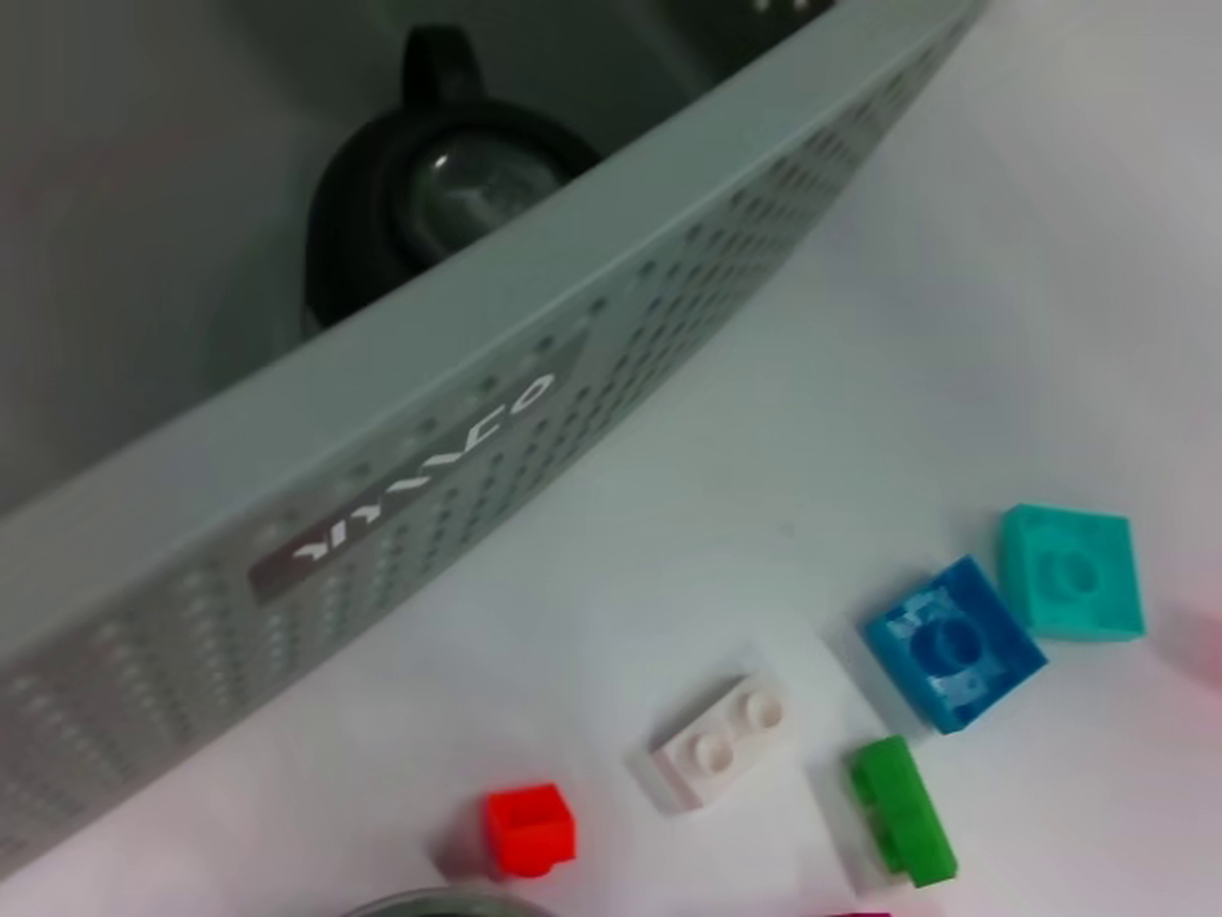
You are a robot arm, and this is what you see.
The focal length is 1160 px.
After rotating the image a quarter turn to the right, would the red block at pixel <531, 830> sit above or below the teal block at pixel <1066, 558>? above
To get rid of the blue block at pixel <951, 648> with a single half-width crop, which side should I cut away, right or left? right
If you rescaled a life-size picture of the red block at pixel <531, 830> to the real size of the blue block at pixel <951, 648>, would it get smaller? no
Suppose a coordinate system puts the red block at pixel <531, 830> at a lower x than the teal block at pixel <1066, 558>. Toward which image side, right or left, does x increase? right
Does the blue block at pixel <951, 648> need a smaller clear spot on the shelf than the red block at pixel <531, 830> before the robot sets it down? no
